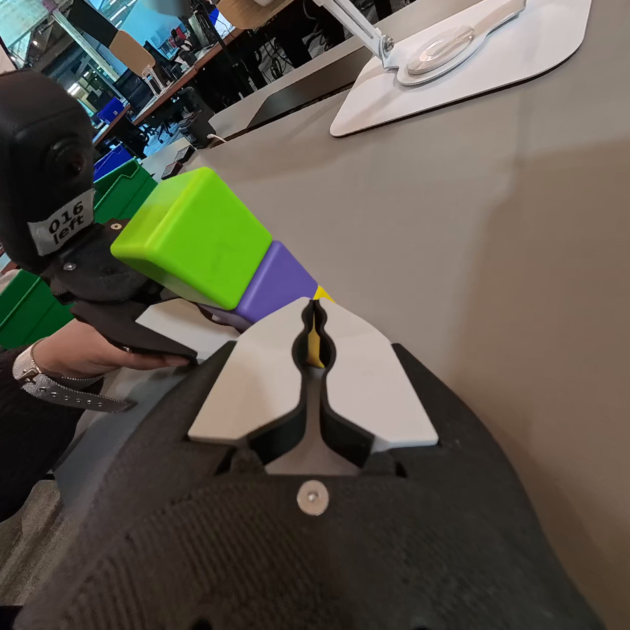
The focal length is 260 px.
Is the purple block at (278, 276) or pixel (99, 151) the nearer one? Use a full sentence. Between the purple block at (278, 276) and pixel (99, 151), the one that comes first in depth is the purple block at (278, 276).
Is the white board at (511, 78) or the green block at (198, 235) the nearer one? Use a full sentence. Between the white board at (511, 78) and the green block at (198, 235), the one that comes first in depth is the green block.
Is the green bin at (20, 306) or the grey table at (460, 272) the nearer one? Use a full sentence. Between the green bin at (20, 306) and the grey table at (460, 272), the one that comes first in depth is the grey table.
